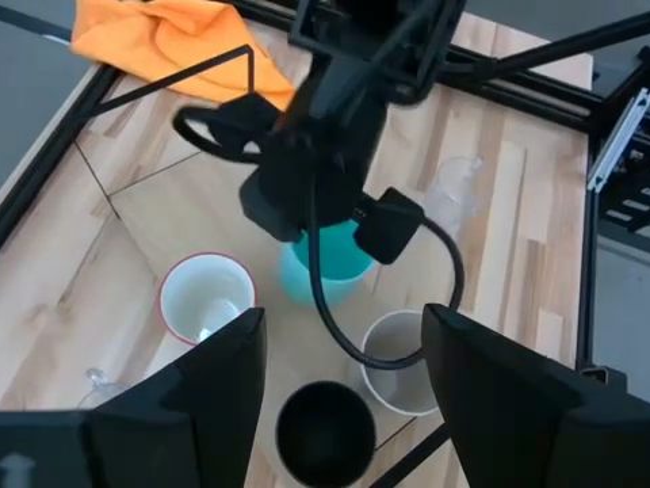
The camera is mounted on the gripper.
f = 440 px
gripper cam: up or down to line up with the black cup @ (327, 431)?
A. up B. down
B.
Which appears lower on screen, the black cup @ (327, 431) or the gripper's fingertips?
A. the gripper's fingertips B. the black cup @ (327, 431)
B.
